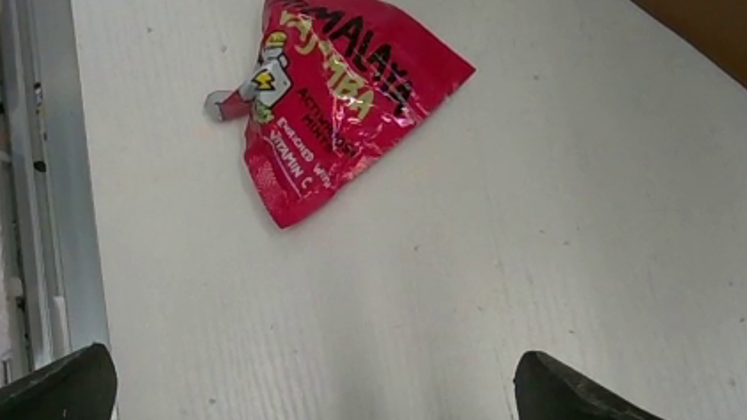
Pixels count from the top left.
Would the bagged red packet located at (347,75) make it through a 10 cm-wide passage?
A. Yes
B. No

A.

